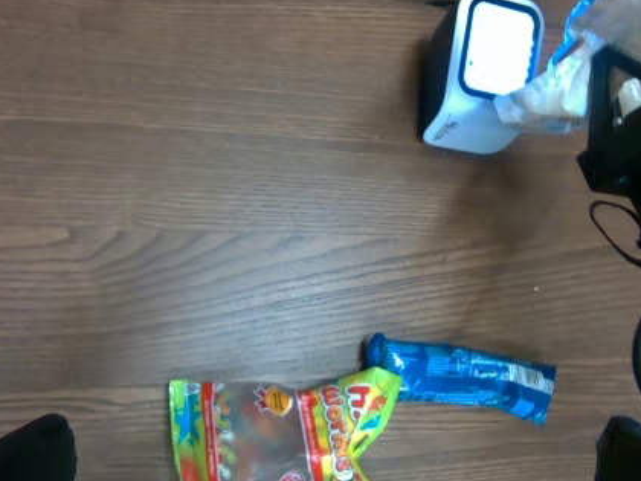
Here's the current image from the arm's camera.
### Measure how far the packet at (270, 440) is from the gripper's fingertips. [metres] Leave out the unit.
0.287

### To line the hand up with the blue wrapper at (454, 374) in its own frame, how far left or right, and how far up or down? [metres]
right by 0.106; down by 0.193

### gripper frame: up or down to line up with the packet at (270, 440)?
down

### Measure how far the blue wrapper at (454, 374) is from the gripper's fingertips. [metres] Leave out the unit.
0.345

